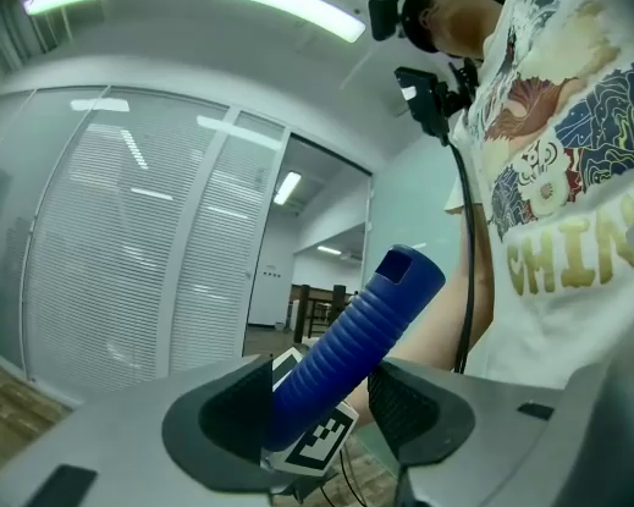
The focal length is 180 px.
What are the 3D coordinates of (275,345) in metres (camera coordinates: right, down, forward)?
(-0.851, 1.862, 3.442)

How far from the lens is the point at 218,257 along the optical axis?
1.104 metres

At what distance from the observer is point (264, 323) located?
4.996 meters

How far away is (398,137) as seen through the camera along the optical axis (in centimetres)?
219.4

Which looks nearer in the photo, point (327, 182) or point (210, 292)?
point (210, 292)

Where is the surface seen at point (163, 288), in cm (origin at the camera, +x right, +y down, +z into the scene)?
(-93.5, 20.4, 91.8)

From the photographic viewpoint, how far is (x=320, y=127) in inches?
63.26

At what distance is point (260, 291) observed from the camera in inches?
200.90

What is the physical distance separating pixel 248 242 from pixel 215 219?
0.884 ft

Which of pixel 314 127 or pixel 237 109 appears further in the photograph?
pixel 314 127

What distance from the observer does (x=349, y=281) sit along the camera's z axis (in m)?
5.898

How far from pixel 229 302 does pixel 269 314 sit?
171.01 inches

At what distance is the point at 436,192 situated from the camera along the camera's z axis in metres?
1.094

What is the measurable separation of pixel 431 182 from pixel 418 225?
1.056 feet

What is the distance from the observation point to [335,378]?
8.1 centimetres

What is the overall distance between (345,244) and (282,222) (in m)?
2.096
